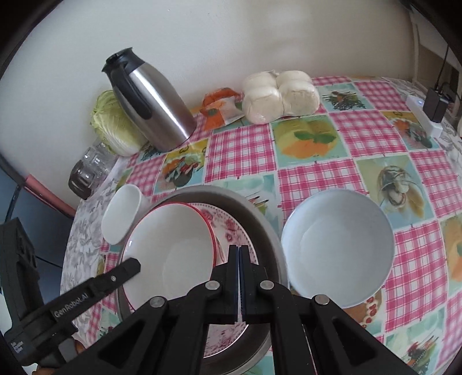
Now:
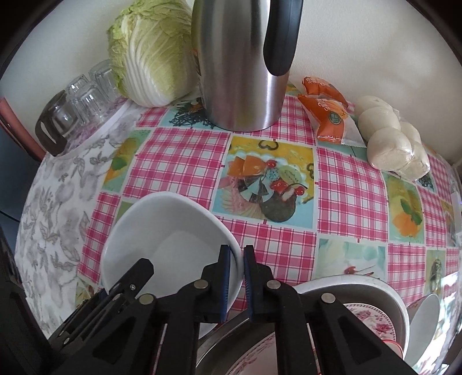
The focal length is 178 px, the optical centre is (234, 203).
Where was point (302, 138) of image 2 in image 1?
[204, 135]
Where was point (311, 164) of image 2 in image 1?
[205, 148]
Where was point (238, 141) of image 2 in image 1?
[169, 155]
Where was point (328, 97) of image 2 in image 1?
[218, 99]
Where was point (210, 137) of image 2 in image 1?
[157, 159]
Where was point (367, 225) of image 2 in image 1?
[248, 165]
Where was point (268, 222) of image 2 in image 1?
[177, 188]
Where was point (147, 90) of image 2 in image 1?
[123, 147]
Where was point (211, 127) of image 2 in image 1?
[159, 154]
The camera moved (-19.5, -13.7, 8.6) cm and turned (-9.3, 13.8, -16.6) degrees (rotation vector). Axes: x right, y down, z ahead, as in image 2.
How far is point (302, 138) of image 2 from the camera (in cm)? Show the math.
Match in image 1: (204, 135)
Lens distortion: too large to triangulate
Estimated depth ≈ 23.4 cm
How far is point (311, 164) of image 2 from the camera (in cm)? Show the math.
Match in image 1: (205, 148)
Lens distortion: too large to triangulate
Estimated depth ≈ 21.5 cm
